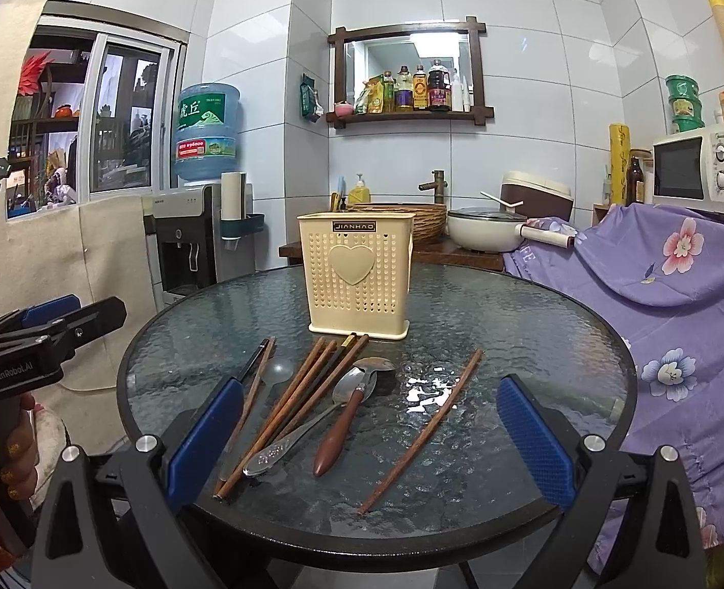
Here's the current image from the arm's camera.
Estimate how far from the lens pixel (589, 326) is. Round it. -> About 41 cm
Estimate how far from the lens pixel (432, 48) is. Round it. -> About 113 cm
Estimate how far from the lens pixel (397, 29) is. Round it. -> About 110 cm
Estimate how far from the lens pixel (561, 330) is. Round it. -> About 41 cm
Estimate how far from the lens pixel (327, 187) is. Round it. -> About 148 cm
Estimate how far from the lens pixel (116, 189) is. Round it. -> About 91 cm
